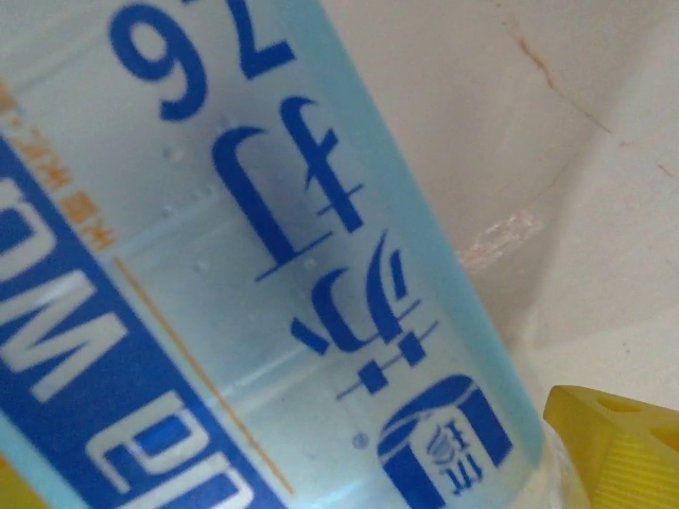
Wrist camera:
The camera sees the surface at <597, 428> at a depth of 7.5cm.
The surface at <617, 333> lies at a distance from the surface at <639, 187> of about 3.7cm.
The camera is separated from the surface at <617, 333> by 10.7cm.
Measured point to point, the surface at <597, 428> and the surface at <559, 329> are 3.3cm apart.
